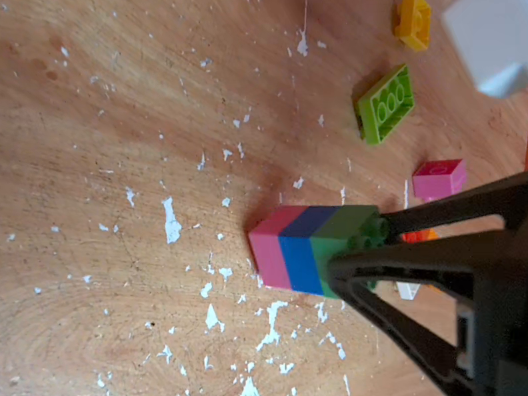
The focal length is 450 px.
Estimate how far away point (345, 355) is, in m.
0.327
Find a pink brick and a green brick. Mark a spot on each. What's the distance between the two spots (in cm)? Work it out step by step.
Pink brick: at (264, 237), depth ≈ 23.0 cm
Green brick: at (384, 106), depth ≈ 31.6 cm
Offset in the image plane ≈ 13.2 cm
Depth offset = 31.6 - 23.0 = 8.6 cm
Distance = √(offset in the image plane² + depth offset²) = √(13.2² + 8.6²) = 15.8 cm
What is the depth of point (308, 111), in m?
0.276
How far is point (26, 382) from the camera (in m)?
0.167
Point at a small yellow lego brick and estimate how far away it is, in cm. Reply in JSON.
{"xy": [415, 12], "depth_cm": 34.0}
